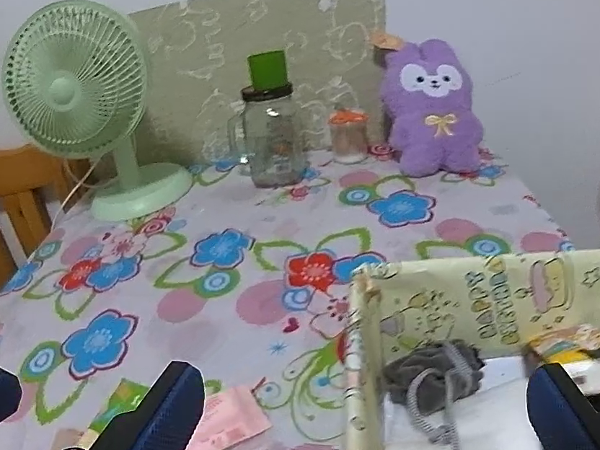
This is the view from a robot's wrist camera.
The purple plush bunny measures 0.12 metres across.
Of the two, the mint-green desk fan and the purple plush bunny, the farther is the purple plush bunny.
